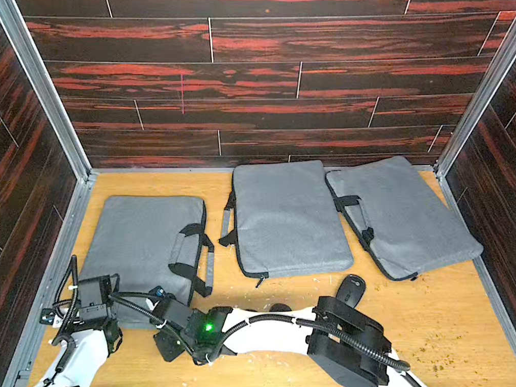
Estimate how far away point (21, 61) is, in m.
0.927
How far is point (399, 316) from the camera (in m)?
0.905
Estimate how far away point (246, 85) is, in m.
1.002
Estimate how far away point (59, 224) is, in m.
1.138
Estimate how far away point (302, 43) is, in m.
0.907
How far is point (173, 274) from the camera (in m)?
0.921
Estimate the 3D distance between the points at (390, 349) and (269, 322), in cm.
18.8
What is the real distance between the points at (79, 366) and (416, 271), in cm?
79.6
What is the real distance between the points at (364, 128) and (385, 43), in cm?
26.1
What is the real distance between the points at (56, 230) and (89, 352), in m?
0.657
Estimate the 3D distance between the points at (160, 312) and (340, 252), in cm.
51.0
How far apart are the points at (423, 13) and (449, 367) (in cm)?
80.8
